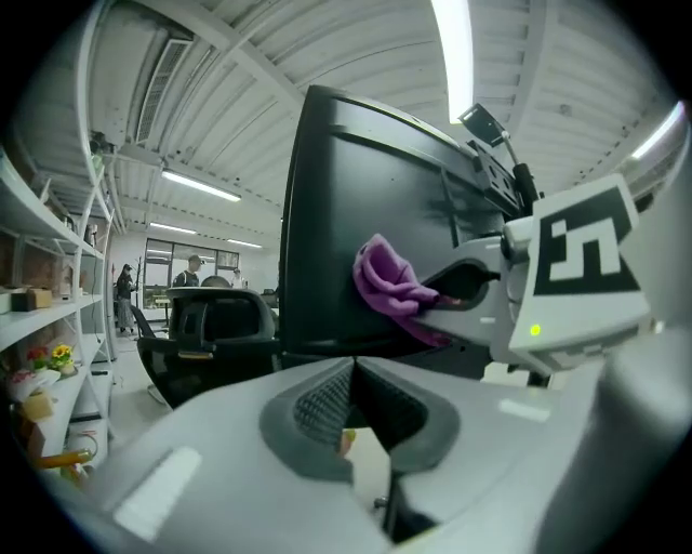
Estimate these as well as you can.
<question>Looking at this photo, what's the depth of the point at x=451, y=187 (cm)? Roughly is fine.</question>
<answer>29 cm</answer>
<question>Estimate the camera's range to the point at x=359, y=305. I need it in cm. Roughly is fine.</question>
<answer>20 cm</answer>
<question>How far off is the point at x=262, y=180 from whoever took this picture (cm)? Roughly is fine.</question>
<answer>229 cm</answer>
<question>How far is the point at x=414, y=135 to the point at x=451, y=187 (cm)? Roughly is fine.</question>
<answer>15 cm</answer>
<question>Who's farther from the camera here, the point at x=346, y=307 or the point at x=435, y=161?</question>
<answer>the point at x=435, y=161</answer>
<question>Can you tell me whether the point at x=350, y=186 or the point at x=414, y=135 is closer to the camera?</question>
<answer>the point at x=350, y=186</answer>
